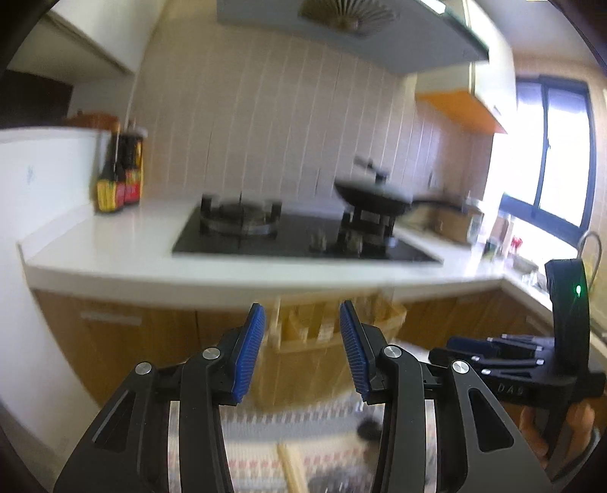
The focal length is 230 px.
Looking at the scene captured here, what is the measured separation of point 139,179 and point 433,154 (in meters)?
1.356

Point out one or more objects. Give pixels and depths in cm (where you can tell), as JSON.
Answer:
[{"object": "pale wooden stick", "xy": [291, 469]}, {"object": "kitchen counter", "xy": [151, 243], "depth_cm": 40.6}]

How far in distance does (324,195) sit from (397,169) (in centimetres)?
40.5

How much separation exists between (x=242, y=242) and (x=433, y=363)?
42.6 cm

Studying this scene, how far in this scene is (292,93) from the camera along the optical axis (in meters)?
0.750

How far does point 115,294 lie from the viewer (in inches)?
11.12

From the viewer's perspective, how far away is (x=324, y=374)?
25.0 cm

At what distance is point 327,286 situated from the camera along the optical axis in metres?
0.398

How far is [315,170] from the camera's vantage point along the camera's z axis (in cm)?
90.9

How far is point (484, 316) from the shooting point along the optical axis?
76.2 centimetres

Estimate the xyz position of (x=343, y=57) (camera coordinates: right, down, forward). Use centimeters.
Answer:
(16.8, -81.8, 72.6)

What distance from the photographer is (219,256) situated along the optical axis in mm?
411

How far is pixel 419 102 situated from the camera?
2.957ft

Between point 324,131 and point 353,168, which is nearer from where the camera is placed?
point 324,131

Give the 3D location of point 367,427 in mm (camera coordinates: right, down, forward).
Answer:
(86, 237, 240)

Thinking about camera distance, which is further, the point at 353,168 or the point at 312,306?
the point at 353,168

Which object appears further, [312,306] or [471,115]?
[471,115]

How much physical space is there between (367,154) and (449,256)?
0.558m
